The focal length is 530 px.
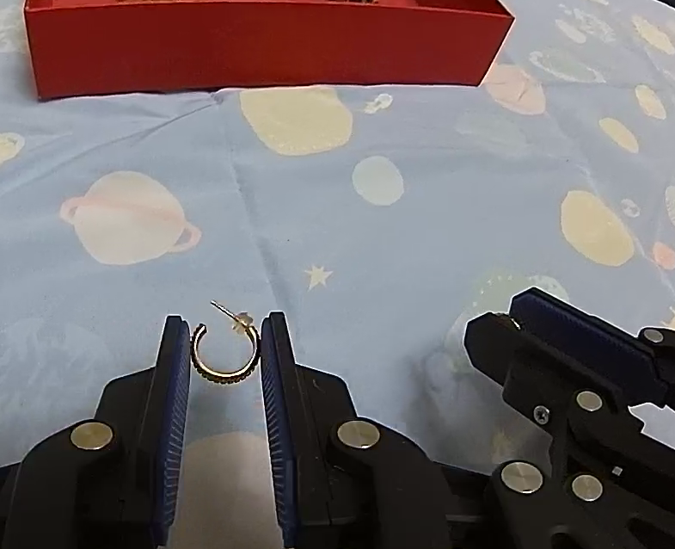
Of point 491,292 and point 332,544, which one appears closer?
point 332,544

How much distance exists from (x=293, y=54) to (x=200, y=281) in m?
0.115

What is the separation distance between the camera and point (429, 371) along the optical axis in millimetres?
190

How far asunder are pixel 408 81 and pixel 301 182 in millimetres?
98

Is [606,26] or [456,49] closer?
[456,49]

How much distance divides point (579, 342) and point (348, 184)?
0.117m

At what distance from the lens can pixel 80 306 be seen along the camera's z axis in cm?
16.4

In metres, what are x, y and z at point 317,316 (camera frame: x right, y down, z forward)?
(-0.007, 0.015, 0.188)

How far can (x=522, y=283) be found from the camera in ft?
0.730

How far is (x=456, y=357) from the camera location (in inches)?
7.69

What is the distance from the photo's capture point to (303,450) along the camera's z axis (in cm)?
7.8

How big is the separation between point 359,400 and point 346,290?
42 millimetres

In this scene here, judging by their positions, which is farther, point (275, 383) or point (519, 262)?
point (519, 262)

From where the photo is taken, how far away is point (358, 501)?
0.240ft

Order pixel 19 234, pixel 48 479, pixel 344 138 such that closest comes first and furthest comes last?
pixel 48 479
pixel 19 234
pixel 344 138

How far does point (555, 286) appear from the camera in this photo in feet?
0.745

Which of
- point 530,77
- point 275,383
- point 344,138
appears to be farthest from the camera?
point 530,77

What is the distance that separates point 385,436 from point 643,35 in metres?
0.536

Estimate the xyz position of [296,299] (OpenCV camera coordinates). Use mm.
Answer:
(-14, 9, 189)

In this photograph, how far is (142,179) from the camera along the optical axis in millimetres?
195

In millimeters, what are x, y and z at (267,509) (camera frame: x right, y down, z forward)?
(-18, 72, 150)

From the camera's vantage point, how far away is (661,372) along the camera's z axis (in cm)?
13.4

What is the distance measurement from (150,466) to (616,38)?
1.633 ft
